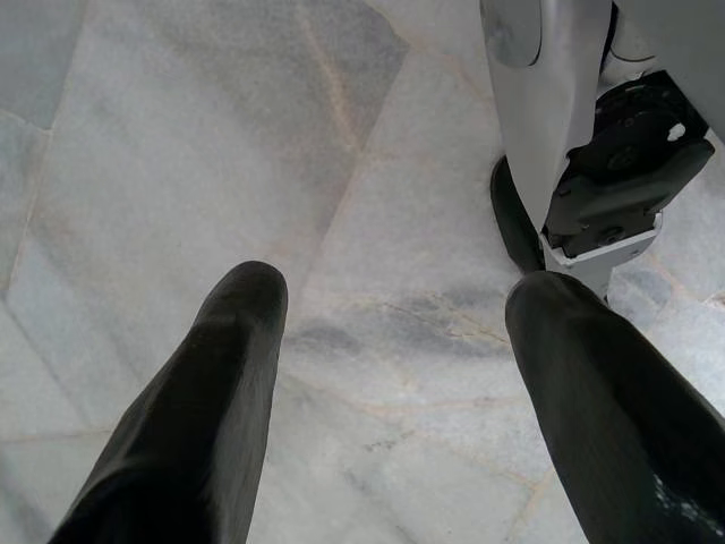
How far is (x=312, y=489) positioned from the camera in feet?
1.90

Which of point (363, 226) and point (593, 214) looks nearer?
point (593, 214)

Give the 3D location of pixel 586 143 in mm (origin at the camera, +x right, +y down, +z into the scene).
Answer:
(94, -53, 192)

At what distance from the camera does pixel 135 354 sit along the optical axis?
1.911ft

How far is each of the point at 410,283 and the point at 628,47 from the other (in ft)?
1.21

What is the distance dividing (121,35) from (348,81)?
270 millimetres

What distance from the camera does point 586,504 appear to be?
2.88 inches

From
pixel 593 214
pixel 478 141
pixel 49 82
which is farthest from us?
pixel 49 82

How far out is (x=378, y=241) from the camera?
507mm

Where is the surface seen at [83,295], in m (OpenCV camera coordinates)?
(-0.369, 0.036, 0.581)

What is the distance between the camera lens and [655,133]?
19.6cm

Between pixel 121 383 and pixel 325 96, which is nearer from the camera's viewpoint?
pixel 325 96

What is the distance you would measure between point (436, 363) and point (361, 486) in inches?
7.56

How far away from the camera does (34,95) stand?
0.54 metres

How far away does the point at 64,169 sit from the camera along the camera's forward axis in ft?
1.81

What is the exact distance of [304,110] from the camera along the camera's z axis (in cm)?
49.1

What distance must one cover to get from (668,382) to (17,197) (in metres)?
0.71

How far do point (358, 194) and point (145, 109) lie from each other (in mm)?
269

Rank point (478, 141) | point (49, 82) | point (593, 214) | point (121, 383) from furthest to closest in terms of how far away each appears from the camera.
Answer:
point (121, 383)
point (49, 82)
point (478, 141)
point (593, 214)

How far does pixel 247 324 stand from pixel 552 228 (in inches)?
8.88

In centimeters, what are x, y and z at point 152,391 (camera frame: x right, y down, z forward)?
(-2.9, 1.7, 6.1)

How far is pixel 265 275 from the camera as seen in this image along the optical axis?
0.318 ft

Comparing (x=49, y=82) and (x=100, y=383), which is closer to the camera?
(x=49, y=82)
